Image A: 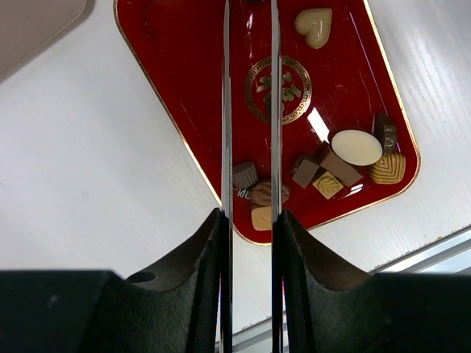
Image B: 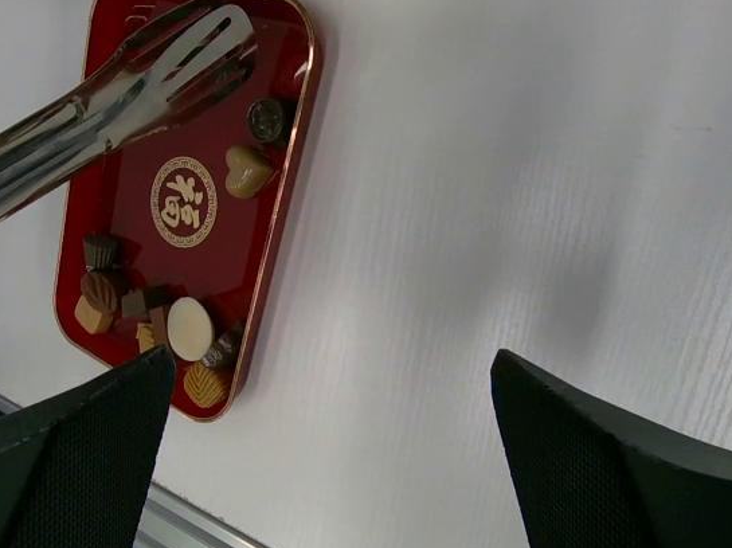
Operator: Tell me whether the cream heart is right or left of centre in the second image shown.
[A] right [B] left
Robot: B
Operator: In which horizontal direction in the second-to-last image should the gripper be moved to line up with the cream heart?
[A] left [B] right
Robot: B
